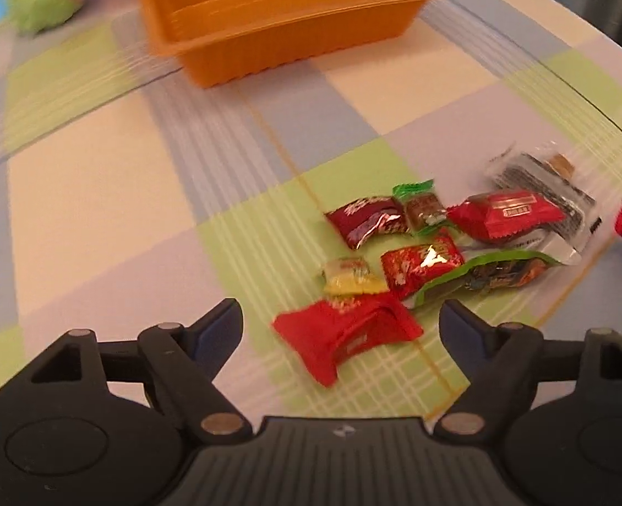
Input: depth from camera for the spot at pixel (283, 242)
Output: Its depth is about 25.2cm.
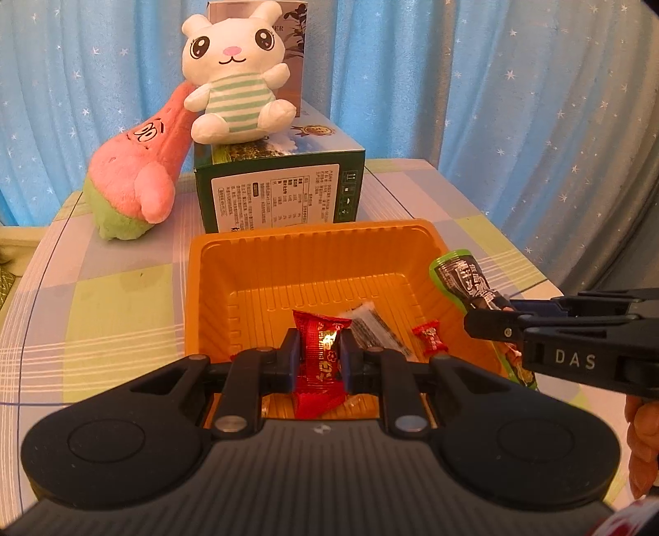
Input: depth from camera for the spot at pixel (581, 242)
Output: Its depth is about 80.9cm.
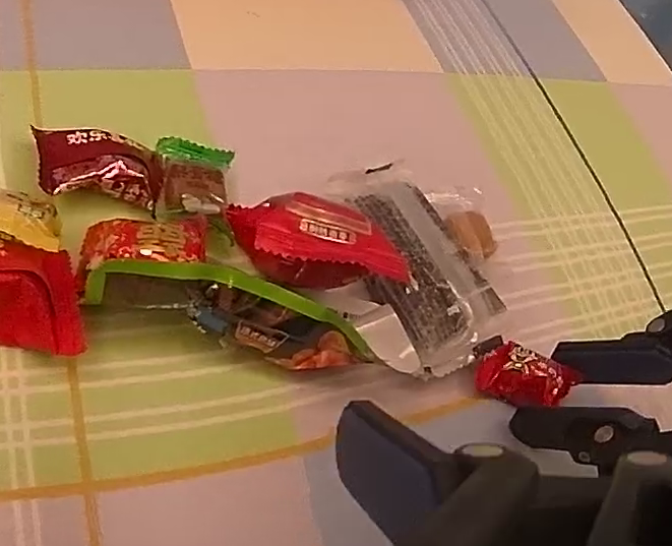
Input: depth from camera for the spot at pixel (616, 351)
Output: Its depth is about 26.8cm.
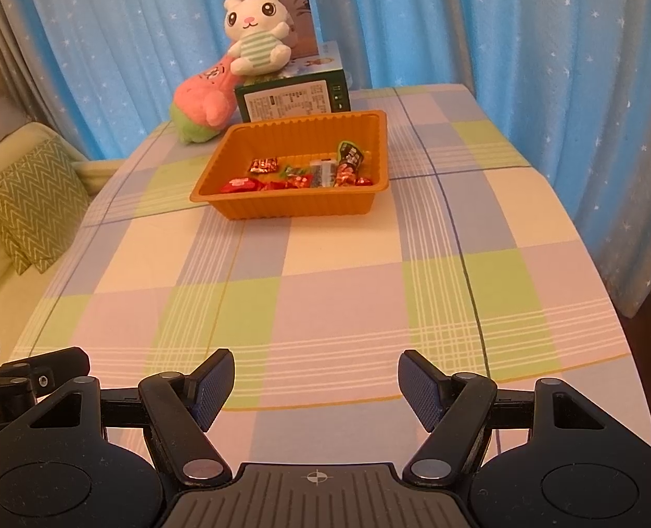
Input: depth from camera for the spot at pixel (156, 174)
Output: Its depth is about 72.2cm.
